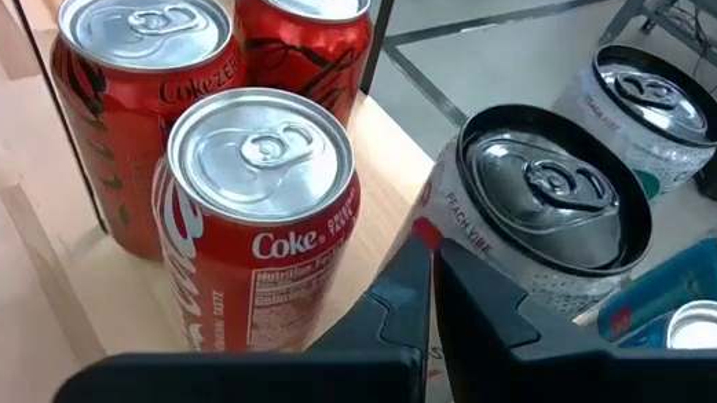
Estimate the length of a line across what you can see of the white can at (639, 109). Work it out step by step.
True size: about 5.2 cm
Edges: (590, 65), (702, 166)
Size in pixels = sqrt((702 - 590)^2 + (166 - 65)^2) = 151 px
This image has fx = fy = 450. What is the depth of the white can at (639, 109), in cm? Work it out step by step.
Depth = focal length * true size / size in pixels = 450 * 5.2 / 151 = 15.5 cm
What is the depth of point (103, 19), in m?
0.151
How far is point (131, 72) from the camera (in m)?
0.141
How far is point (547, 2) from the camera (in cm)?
278.8
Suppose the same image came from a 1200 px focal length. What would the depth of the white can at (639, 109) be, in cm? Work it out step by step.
Depth = focal length * true size / size in pixels = 1200 * 5.2 / 151 = 41.3 cm
